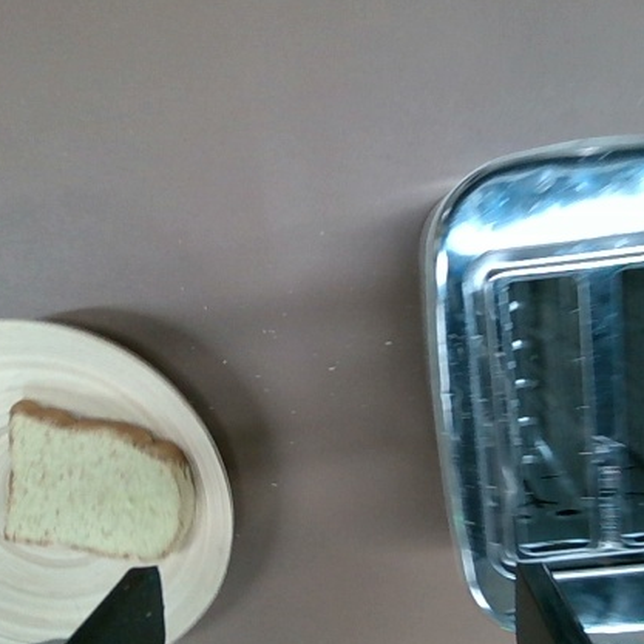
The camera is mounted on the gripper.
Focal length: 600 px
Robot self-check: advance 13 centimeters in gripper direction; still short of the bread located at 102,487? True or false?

true

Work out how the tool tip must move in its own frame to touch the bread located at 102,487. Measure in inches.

left: 7.9 inches / down: 3.0 inches / forward: 11.6 inches

